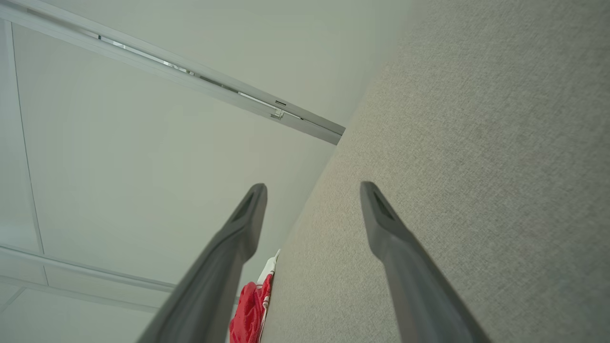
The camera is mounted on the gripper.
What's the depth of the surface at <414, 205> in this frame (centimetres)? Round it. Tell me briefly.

The surface at <414, 205> sits about 22 cm away.

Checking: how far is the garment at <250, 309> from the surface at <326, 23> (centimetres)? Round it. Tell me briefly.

roughly 75 cm

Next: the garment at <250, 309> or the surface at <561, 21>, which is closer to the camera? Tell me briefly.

The surface at <561, 21>, by the look of it.

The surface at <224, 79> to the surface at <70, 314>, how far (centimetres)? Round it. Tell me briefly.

It's about 132 cm.

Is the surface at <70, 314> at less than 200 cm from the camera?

yep

